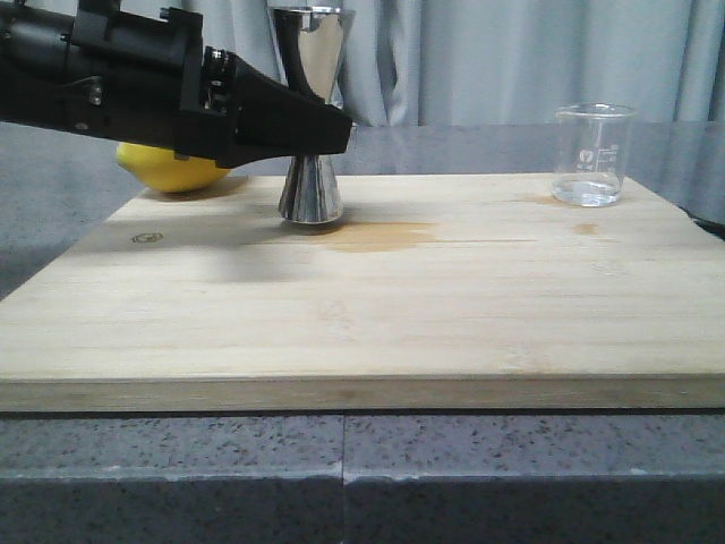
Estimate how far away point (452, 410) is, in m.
0.206
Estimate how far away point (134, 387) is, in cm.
20.3
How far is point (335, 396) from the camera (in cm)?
20.4
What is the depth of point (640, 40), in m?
0.726
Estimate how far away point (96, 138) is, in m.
0.274
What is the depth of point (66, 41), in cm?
25.9
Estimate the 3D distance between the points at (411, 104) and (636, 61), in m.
0.302
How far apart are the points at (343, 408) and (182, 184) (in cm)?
24.0
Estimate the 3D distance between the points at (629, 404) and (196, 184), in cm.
30.4
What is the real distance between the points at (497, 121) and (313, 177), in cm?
52.3
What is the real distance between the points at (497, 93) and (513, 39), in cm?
7.3
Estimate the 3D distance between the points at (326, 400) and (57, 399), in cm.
9.9
